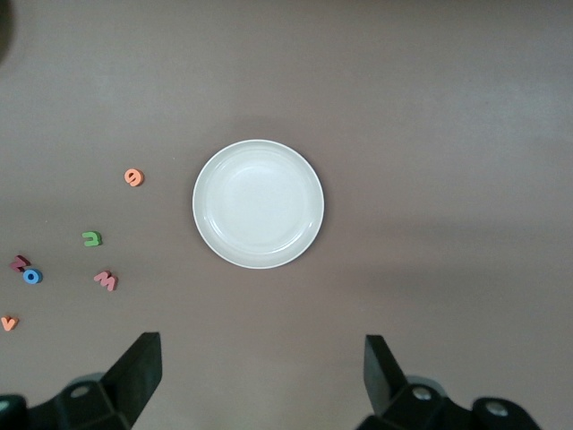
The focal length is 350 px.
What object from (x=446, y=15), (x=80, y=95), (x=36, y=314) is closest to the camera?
(x=446, y=15)

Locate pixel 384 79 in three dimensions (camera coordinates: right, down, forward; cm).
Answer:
(14.1, -20.2, 50.8)

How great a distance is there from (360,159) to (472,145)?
171 mm

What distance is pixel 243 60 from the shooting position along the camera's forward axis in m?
0.507

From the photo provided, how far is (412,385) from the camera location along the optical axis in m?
0.110

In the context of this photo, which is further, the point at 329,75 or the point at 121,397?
the point at 329,75

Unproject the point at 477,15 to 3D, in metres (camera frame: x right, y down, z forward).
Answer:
(0.270, -0.286, 0.490)

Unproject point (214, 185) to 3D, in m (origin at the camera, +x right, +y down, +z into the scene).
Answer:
(-0.114, -0.047, 0.532)

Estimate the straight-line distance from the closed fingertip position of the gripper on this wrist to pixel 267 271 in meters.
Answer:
0.407

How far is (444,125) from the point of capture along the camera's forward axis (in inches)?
20.43

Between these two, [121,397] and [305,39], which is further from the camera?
[305,39]

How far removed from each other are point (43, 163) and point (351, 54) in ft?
1.657

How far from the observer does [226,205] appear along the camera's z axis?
0.541 m

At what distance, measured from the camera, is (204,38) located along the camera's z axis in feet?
1.650

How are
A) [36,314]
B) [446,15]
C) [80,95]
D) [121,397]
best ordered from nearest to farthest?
1. [121,397]
2. [446,15]
3. [80,95]
4. [36,314]

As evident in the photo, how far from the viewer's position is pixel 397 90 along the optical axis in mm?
510

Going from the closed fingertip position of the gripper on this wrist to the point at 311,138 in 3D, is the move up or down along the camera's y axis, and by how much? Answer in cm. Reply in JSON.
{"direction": "up", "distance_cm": 17.8}

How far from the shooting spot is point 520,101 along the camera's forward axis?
1.673 feet

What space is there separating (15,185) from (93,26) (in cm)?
28.0

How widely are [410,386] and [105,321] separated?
0.615 m

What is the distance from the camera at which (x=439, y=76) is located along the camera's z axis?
1.659 feet

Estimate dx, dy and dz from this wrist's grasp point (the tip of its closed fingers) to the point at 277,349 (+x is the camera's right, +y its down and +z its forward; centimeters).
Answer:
(-0.9, 17.0, 43.2)

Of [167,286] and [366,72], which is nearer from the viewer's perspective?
[366,72]

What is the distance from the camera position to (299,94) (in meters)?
0.515

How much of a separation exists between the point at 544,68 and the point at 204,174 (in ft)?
1.713

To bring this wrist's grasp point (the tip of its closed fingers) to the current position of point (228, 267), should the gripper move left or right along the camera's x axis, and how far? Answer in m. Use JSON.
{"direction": "left", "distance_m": 0.088}

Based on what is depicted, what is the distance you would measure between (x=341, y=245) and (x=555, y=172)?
34.7 cm
